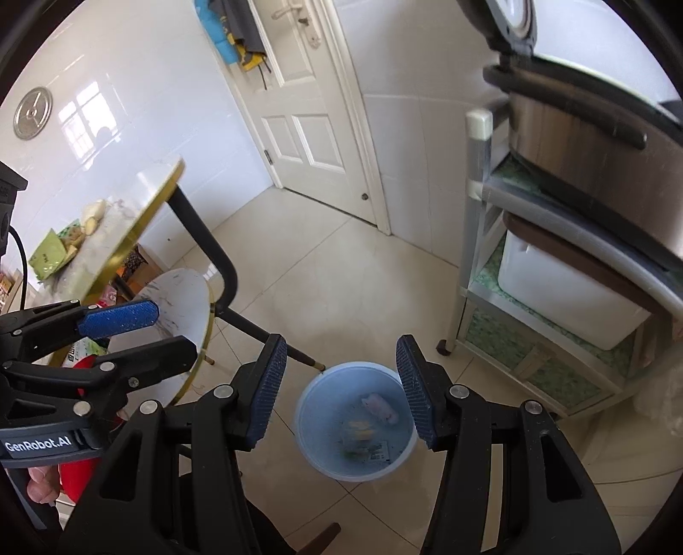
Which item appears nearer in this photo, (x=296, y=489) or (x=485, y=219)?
(x=485, y=219)

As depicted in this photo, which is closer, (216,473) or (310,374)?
(216,473)

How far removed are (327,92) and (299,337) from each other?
33.78 inches

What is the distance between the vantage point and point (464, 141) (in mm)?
535

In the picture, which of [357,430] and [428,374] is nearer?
[428,374]

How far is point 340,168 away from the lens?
3.419ft

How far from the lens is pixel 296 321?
945 mm

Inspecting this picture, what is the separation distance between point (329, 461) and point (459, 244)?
0.741m

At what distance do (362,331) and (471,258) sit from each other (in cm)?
53.6

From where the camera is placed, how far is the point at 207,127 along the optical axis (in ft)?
3.994

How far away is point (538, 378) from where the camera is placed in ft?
1.415

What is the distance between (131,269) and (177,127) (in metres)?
0.823

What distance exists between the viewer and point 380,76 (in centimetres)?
55.7

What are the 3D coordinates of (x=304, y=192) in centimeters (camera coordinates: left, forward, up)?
(19.6, 145.2, 47.2)

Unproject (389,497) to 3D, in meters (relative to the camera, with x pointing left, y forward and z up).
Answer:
(-0.132, 0.498, -0.580)

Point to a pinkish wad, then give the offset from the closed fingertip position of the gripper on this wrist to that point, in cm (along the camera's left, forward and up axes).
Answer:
(380, 408), offset (-10.5, 48.0, -30.4)

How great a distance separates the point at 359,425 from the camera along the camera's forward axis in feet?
1.960

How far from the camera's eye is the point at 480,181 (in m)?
0.271
